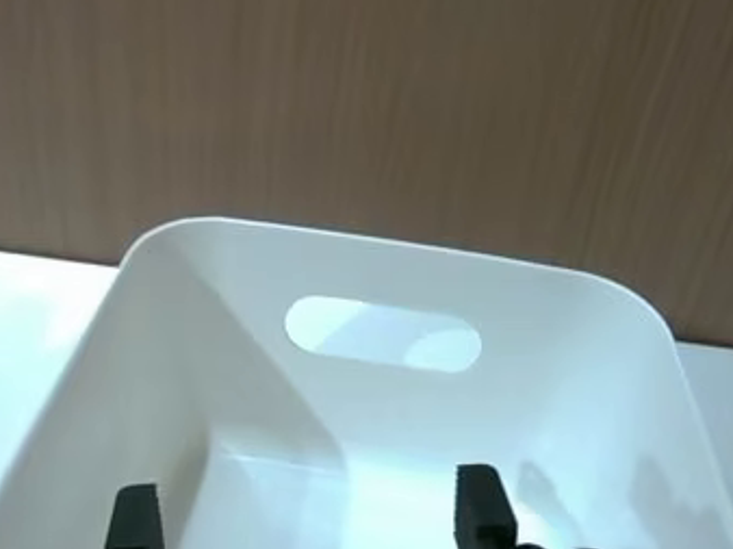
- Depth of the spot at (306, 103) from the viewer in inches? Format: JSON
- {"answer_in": 16.5}
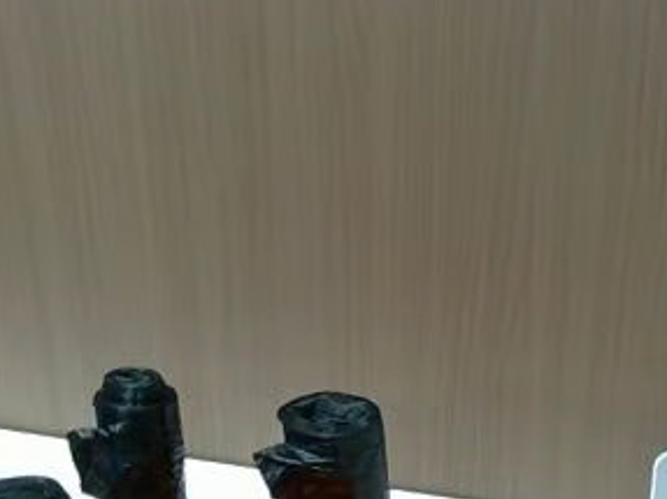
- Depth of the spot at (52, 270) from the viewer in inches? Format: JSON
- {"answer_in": 27.0}
